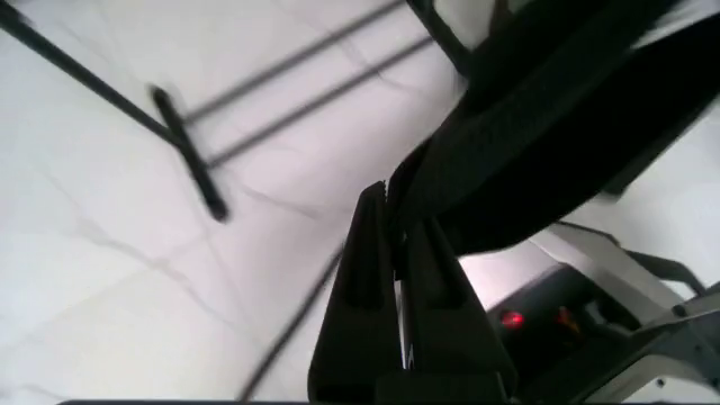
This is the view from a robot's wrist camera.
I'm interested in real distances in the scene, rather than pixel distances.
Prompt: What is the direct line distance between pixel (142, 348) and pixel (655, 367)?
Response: Looks like 0.912 m.

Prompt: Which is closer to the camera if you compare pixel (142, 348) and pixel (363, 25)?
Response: Pixel (142, 348) sits closer.

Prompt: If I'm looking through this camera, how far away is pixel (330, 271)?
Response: Maybe 0.832 m.

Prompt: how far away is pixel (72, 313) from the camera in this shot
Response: I'd estimate 0.842 m.

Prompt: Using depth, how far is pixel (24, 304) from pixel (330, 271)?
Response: That's roughly 0.722 m.

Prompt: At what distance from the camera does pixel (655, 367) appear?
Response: It's about 0.343 m away.

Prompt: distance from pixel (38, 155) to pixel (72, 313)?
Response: 0.422 m or so.

